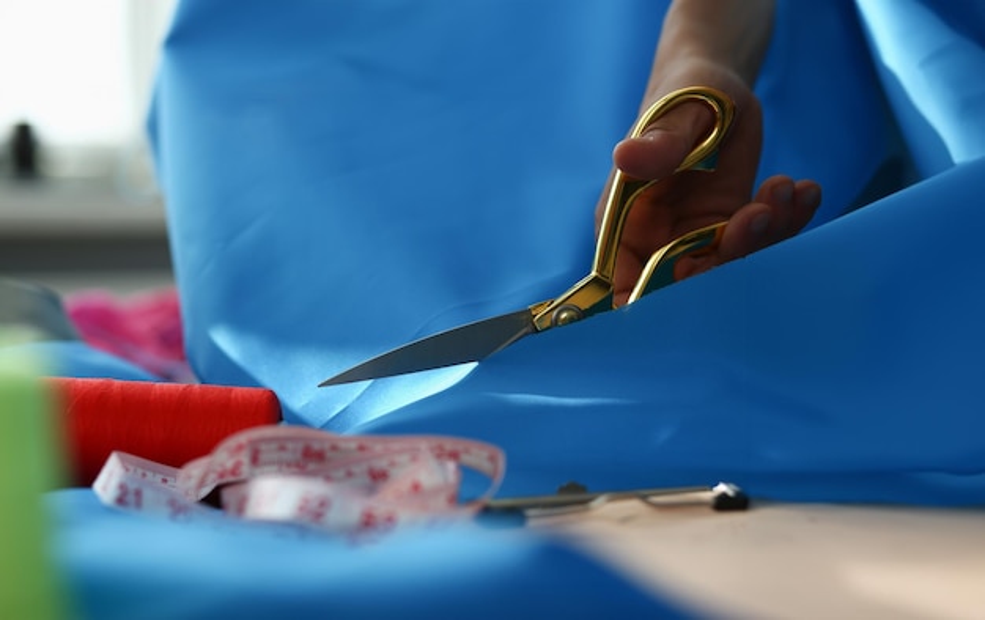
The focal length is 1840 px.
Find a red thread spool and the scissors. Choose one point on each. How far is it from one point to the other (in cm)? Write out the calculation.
Red thread spool: at (153, 419), depth ≈ 70.8 cm
Scissors: at (593, 282), depth ≈ 77.1 cm
Gap across the image ≈ 18.1 cm
Depth gap = 77.1 − 70.8 = 6.3 cm
Total distance = √(gap across the image² + depth gap²) = √(18.1² + 6.3²) = 19.2 cm
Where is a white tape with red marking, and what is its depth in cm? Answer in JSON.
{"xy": [310, 480], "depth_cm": 63.9}
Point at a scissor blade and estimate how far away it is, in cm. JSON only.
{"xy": [444, 348], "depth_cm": 73.7}
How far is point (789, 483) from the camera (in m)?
0.709
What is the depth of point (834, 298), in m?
0.729
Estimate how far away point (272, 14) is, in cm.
108.7
